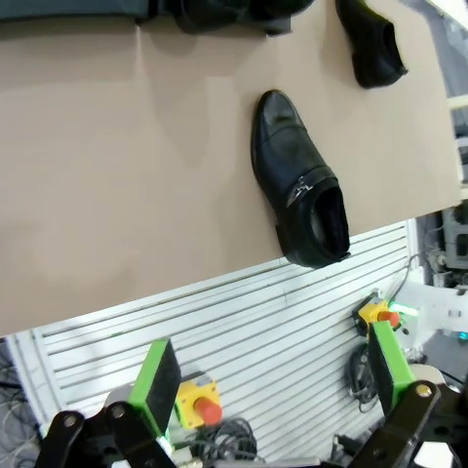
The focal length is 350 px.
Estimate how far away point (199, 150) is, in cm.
46.4
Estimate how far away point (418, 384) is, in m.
0.099
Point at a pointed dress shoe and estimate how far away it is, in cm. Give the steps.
Pixel: (300, 179)
Endpoints: (265, 93), (327, 264)
Size in pixels = sqrt((327 - 265)^2 + (264 - 93)^2) = 182 px
True size: about 26.9 cm
Depth = focal length * true size / size in pixels = 350 * 26.9 / 182 = 51.7 cm
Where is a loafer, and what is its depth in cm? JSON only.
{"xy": [372, 44], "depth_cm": 59.5}
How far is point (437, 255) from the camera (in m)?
2.550
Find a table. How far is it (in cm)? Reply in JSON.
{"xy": [101, 195], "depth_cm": 38.8}
